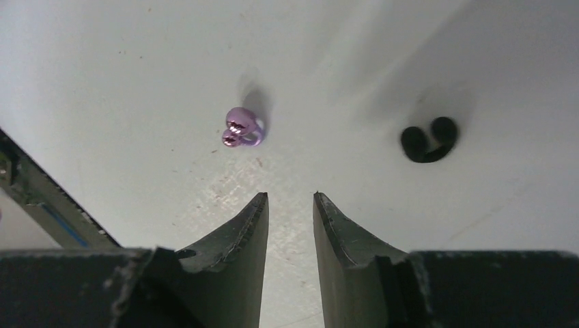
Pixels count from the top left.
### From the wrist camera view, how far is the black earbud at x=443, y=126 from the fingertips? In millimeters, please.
82 millimeters in a straight line.

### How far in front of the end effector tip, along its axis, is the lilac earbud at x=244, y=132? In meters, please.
Approx. 0.049 meters.

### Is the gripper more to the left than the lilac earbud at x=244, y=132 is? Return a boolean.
False

